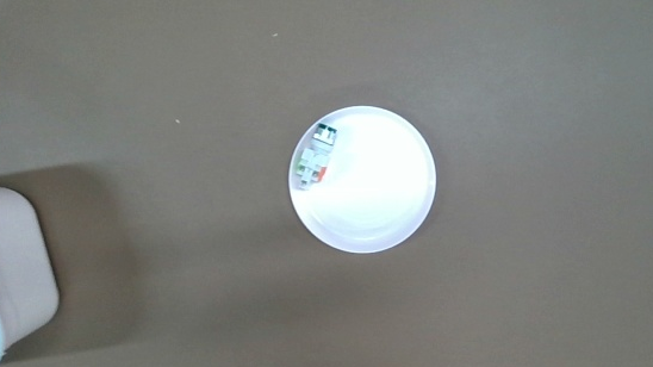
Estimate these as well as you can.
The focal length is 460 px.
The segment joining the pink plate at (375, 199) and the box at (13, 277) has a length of 18 inches.
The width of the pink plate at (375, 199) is 7 inches.
